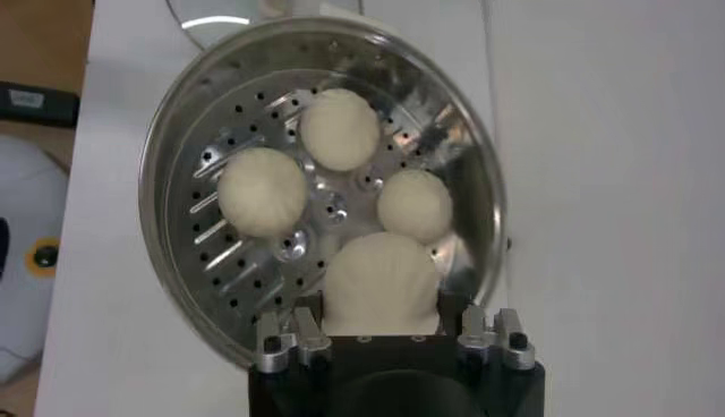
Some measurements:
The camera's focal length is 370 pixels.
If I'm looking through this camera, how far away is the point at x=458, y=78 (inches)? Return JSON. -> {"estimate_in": 25.0}
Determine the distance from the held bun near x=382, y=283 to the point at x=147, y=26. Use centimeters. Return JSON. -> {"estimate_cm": 47.7}
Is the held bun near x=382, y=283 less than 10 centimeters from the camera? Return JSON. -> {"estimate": false}
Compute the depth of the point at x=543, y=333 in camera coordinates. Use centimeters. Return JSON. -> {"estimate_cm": 57.3}
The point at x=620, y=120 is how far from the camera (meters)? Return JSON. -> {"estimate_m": 0.726}
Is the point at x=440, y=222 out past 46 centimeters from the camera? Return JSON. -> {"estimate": false}
